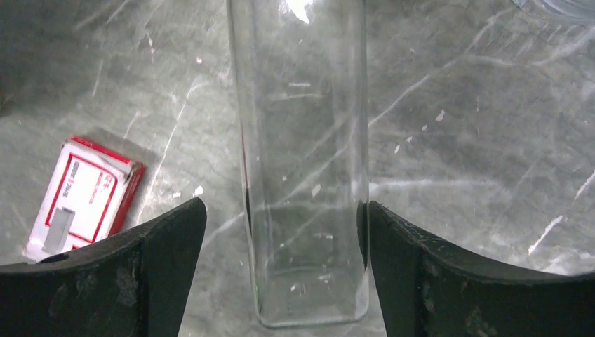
1. The spot at pixel 311,217 from the spot at pixel 59,137, distance?
a. 2.7 inches
b. 26.8 inches
c. 12.5 inches
d. 5.8 inches
d
2. So is the spot at pixel 124,83 further from the camera than 4 inches, would you say?
a. No
b. Yes
b
3. Please compute the straight-line distance between the spot at pixel 409,310 and the spot at pixel 356,68.
a. 4.8 inches
b. 2.1 inches
c. 7.4 inches
d. 3.2 inches
a
4. Estimate how far from the lens the spot at pixel 409,310 is.
a. 0.4 inches
b. 0.9 inches
c. 1.8 inches
d. 3.7 inches
d
5. Compute the depth of the spot at pixel 311,217 in camera coordinates.
a. 7.0 inches
b. 4.1 inches
c. 2.4 inches
a
6. distance camera the spot at pixel 175,233
a. 6.2 inches
b. 4.4 inches
c. 3.1 inches
d. 2.2 inches
b
